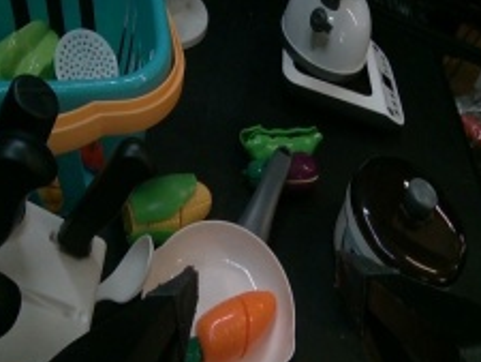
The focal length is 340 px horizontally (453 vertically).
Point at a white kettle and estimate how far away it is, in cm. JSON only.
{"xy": [326, 22], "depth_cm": 39.3}
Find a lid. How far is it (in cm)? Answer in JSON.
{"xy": [407, 223], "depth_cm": 29.3}
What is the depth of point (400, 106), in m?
0.500
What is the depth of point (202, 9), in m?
0.496
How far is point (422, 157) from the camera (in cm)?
48.3
